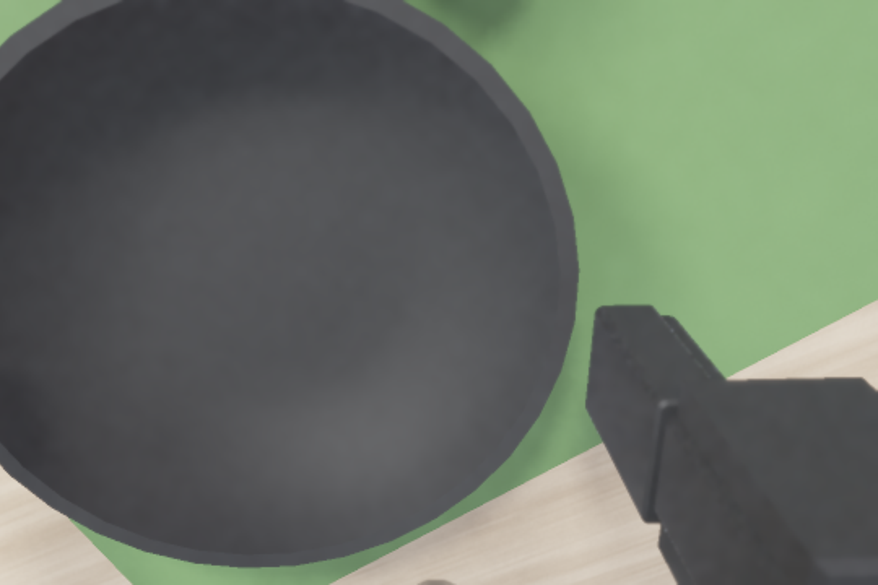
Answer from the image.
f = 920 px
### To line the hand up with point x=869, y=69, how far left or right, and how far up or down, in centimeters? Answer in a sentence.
Slide 10 cm to the right and 4 cm up.

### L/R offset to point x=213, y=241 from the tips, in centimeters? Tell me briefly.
From here, 1 cm to the left.

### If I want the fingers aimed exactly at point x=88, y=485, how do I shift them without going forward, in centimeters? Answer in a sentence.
3 cm to the left and 3 cm down should do it.

